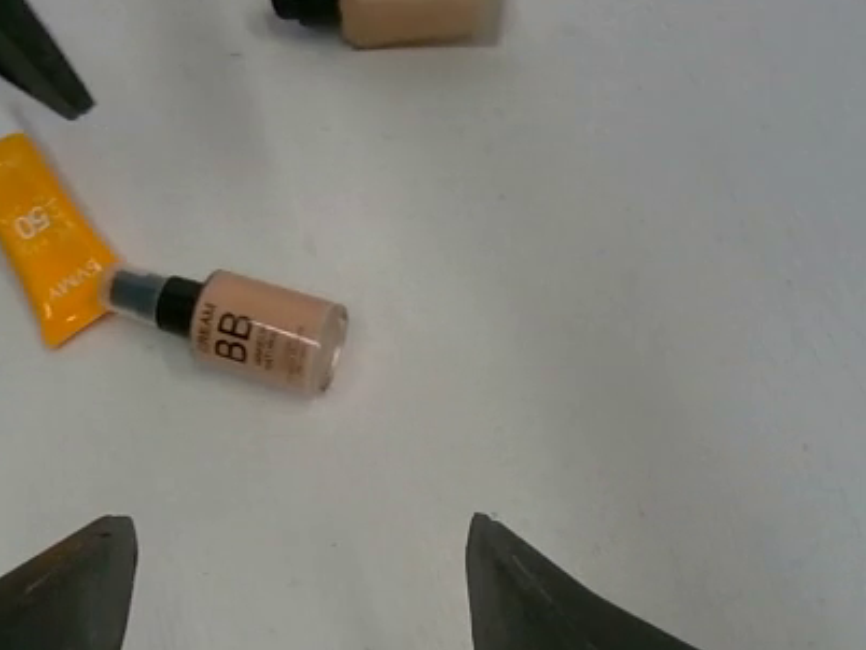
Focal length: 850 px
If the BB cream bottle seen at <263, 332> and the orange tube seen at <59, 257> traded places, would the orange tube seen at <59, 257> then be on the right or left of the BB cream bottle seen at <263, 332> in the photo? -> Right
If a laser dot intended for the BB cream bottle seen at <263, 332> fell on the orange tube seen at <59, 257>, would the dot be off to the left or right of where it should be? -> Left
